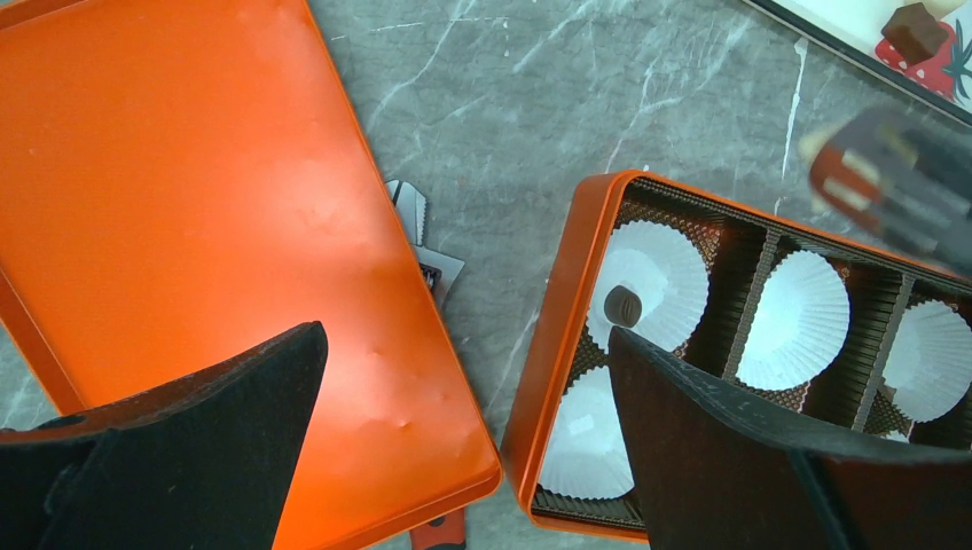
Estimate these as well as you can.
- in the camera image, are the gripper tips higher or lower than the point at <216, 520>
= higher
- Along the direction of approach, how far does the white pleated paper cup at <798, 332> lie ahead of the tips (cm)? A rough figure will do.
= 10
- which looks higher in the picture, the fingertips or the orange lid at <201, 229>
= the orange lid at <201, 229>
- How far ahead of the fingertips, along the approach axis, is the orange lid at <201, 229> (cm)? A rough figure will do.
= 11
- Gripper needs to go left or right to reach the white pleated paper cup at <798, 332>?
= right
